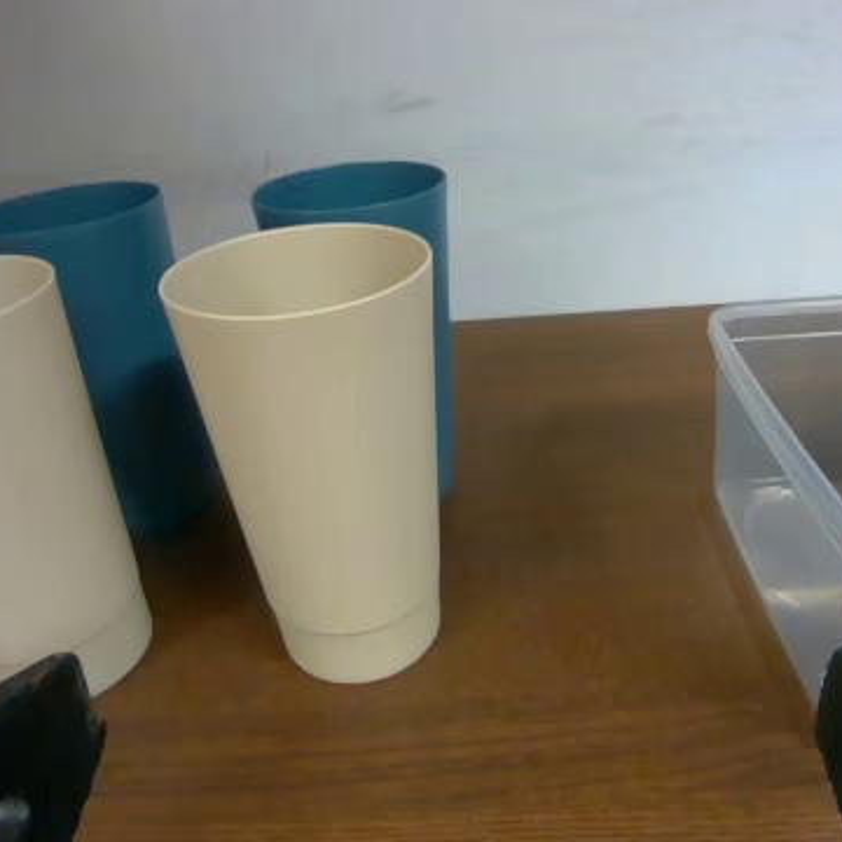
Which side edge, right or left, would the blue cup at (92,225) leave the frame through if it took the longest horizontal path out? -> right
To slide the blue cup to the nearest side edge of the photo, which way should it move, left or right? -> left
